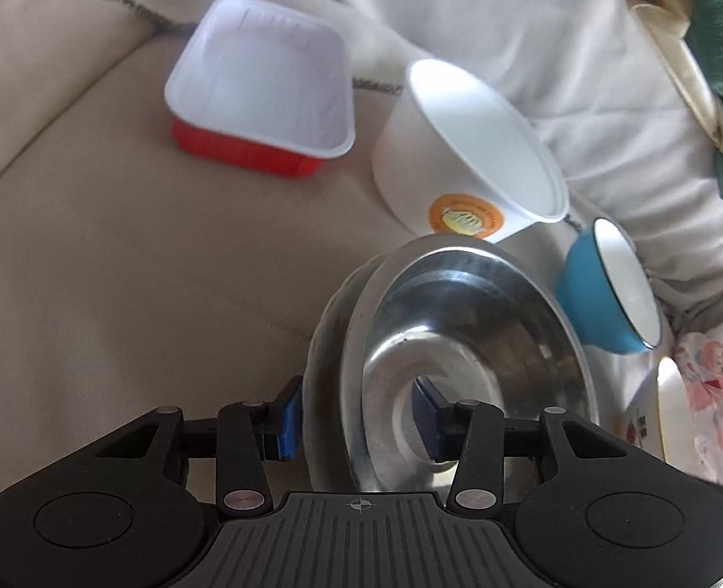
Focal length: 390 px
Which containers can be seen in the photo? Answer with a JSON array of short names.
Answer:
["red tray with white inside", "white tub with orange sticker", "shiny metal bowl", "blue bowl with white inside", "white bowl with dark markings"]
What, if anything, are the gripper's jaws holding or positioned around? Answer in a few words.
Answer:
The rim of the metal bowl
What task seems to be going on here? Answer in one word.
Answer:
Grasping
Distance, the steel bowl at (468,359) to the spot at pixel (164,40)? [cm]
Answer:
The Euclidean distance from the steel bowl at (468,359) to the spot at pixel (164,40) measures 34.3 cm.
